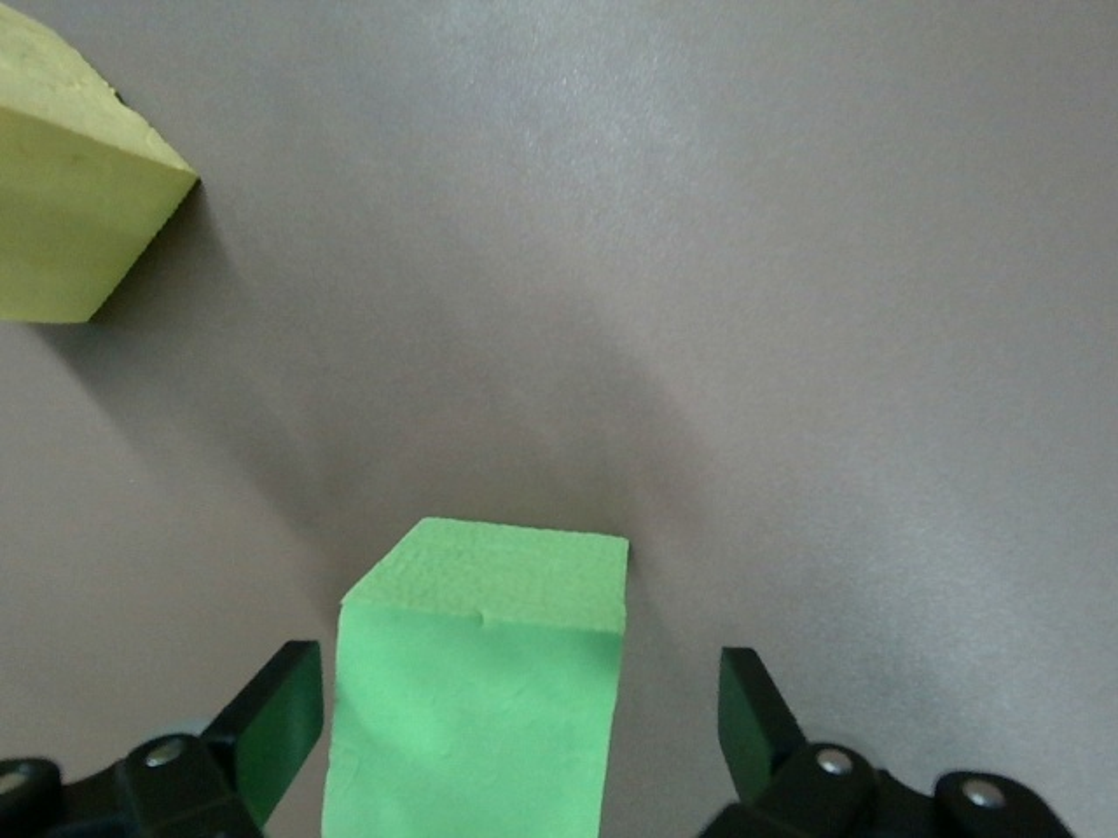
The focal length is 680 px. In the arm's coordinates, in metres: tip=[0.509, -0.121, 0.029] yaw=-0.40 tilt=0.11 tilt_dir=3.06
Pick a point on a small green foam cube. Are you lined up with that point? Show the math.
Small green foam cube: at (483, 690)
Where the gripper would land: (522, 682)
Gap right in the picture ≈ -0.004 m
Gap up in the picture ≈ 0.011 m
Picture right, in the arm's axes = (cos(yaw), sin(yaw)) = (cos(-0.40), sin(-0.40)) = (0.921, -0.389)
Picture up, in the arm's axes = (-sin(yaw), cos(yaw)) = (0.389, 0.921)
Move = gap right × picture right + gap up × picture up = -0.004 × (0.921, -0.389) + 0.011 × (0.389, 0.921) = (0.001, 0.012) m
Goal = tip + move = (0.509, -0.121) + (0.001, 0.012) = (0.510, -0.109) m
Length of the move = √(0.001² + 0.012²) = 0.012 m
Lined up (within 0.02 m)? 0.012 < 0.02, so yes
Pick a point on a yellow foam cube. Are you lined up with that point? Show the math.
Yellow foam cube: at (69, 210)
Where the gripper would land: (522, 682)
Gap right in the picture ≈ -0.110 m
Gap up in the picture ≈ 0.116 m
Picture right, in the arm's axes = (cos(yaw), sin(yaw)) = (cos(-0.40), sin(-0.40)) = (0.921, -0.389)
Picture up, in the arm's axes = (-sin(yaw), cos(yaw)) = (0.389, 0.921)
Move = gap right × picture right + gap up × picture up = -0.110 × (0.921, -0.389) + 0.116 × (0.389, 0.921) = (-0.056, 0.150) m
Goal = tip + move = (0.509, -0.121) + (-0.056, 0.150) = (0.453, 0.029) m
Length of the move = √((-0.056)² + 0.150²) = 0.160 m
Lined up (within 0.02 m)? 0.160 ≥ 0.02, so no
